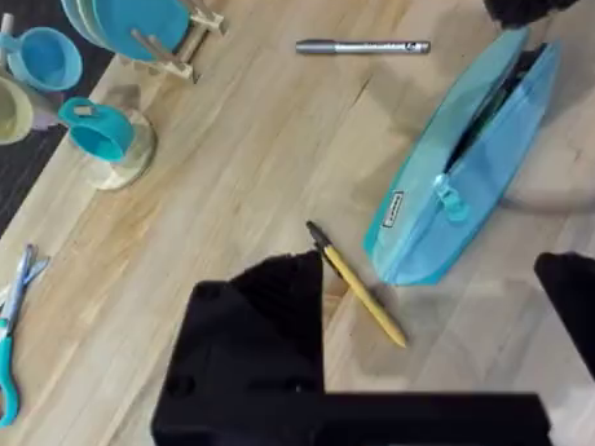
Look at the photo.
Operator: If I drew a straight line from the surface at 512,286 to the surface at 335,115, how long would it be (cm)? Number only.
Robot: 23.8
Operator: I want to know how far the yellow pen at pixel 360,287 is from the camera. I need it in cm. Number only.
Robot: 42.6
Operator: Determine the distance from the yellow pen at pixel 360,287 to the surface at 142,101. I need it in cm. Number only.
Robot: 34.7
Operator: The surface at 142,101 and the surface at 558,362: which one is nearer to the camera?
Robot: surface at 558,362
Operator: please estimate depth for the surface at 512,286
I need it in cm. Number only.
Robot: 39.3
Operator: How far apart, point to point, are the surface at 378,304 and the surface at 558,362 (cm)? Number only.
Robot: 15.2
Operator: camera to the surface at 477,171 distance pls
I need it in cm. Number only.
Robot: 34.6
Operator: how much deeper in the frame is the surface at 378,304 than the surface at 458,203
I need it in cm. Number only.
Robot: 8.3
